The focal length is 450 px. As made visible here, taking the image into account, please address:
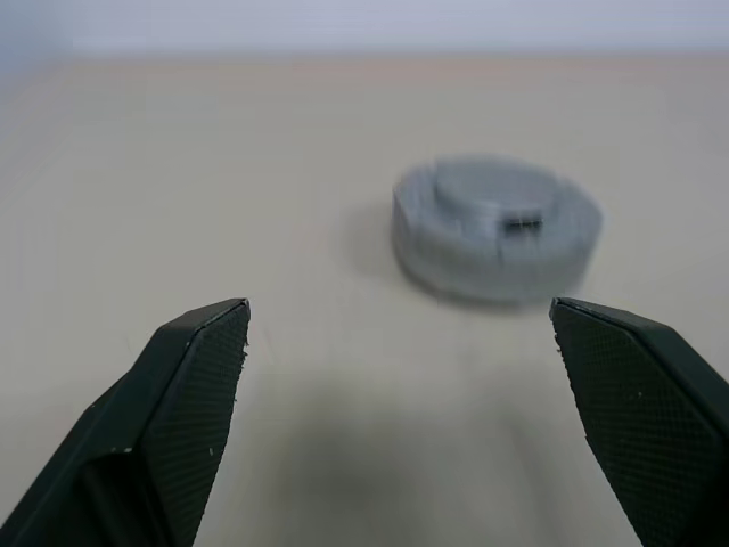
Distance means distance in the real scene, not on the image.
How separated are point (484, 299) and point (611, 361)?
0.10 m

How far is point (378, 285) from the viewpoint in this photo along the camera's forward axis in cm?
19.0

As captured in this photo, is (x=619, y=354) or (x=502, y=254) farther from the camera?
(x=502, y=254)

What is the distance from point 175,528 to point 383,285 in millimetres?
135

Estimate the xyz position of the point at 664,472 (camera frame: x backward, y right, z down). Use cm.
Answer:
(-6.5, 4.4, 2.9)

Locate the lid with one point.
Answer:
(497, 194)

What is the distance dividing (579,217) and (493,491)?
4.60 inches

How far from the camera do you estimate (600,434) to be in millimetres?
82

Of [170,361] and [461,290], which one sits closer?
[170,361]

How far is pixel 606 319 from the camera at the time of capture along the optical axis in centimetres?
8.2

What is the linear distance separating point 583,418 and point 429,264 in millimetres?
94

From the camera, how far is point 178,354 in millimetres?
68

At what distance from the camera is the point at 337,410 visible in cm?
13.5

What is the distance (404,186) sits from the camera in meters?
0.19

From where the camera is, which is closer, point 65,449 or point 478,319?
point 65,449

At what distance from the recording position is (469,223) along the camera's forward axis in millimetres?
169

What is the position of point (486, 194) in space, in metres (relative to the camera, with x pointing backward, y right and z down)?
(-0.177, 0.048, -0.032)

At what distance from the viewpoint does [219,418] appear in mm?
81
